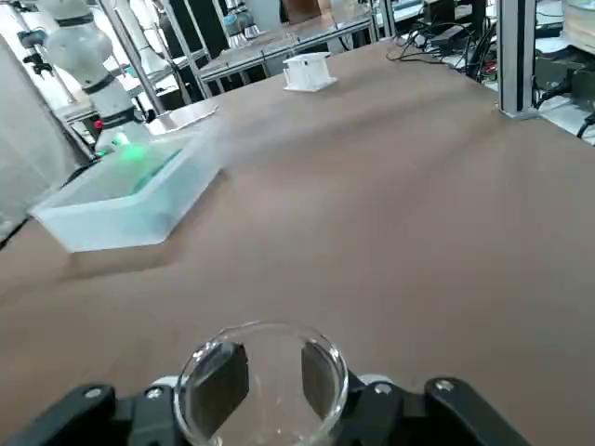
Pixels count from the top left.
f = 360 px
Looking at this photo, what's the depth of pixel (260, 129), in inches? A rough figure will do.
~40 inches
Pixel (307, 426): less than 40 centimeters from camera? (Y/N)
Y
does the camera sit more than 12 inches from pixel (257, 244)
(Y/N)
Y
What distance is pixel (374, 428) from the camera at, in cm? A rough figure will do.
~11 centimeters
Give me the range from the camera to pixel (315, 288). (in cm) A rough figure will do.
~41 centimeters
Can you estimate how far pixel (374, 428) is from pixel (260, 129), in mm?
~987 millimeters
